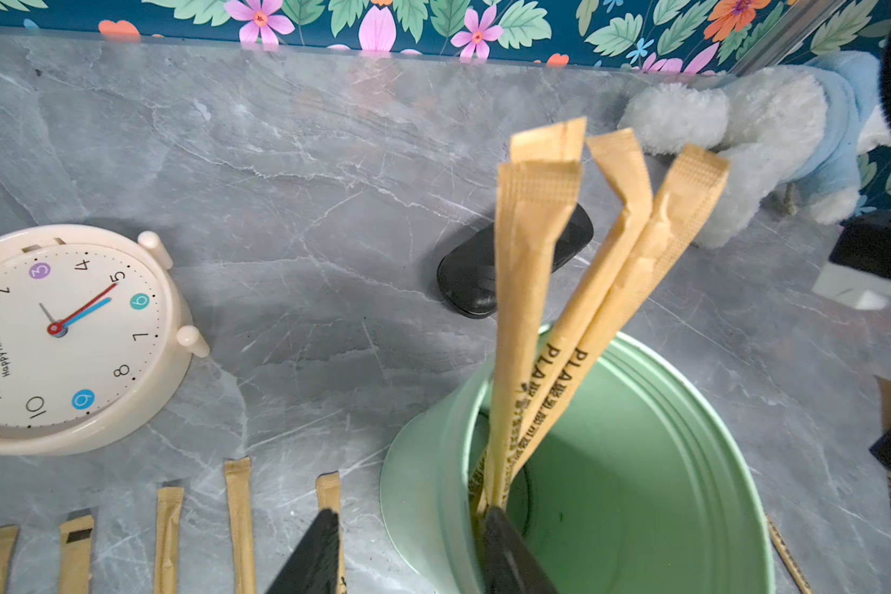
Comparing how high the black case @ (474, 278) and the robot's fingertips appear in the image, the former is higher.
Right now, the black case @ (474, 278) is 19.9 cm from the gripper tips.
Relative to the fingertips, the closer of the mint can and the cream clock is the mint can.
